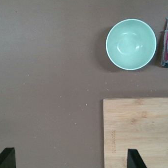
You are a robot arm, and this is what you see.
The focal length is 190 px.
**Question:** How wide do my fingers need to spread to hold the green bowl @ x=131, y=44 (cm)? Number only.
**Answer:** 12.0

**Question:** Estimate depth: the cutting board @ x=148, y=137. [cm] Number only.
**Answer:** 52.6

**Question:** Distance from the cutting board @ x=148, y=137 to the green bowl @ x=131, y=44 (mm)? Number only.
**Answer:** 260

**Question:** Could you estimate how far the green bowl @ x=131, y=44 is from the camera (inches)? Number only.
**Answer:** 19.3

